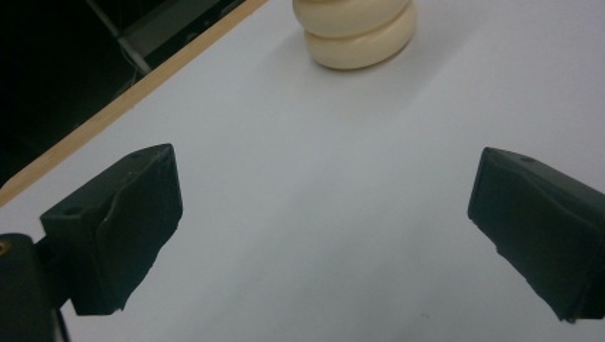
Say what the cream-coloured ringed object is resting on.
The white tabletop
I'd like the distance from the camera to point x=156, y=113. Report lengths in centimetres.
34.7
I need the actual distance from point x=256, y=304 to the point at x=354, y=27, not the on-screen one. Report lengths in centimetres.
21.0
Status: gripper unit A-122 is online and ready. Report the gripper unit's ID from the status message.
A-122
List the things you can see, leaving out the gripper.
White tabletop, cream ringed object
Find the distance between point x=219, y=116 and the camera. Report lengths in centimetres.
30.5
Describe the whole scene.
Two dark gripper fingers are held open above a mostly bare white table with a light wood-coloured edge. A cream-coloured object with rounded, stacked rings stands near the top of the view, partly cut off. Beyond the table edge, the background is dark.
